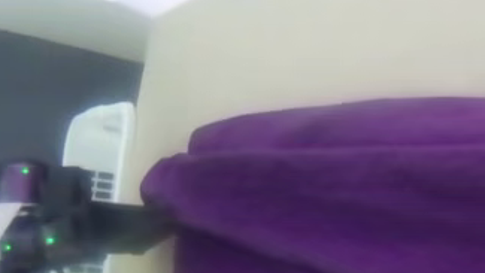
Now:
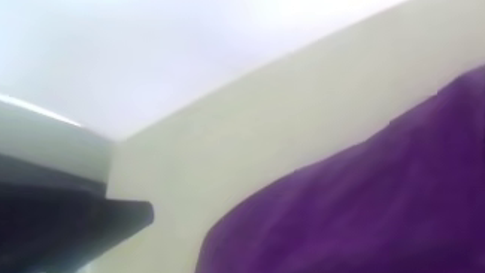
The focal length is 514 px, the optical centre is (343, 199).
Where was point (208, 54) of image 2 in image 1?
out of view
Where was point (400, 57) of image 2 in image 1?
out of view
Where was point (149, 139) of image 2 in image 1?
[195, 12]
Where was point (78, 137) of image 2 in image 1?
[107, 14]
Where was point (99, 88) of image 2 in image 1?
out of view
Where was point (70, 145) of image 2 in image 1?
[99, 22]
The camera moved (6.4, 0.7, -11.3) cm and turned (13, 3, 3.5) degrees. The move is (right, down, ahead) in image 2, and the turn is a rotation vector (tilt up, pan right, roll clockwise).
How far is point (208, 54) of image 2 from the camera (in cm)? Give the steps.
Same point in image 1: out of view, so can't triangulate
Depth by eye: about 76.2 cm
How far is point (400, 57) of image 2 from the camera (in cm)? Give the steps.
Same point in image 1: out of view, so can't triangulate
Depth by eye: about 41.2 cm
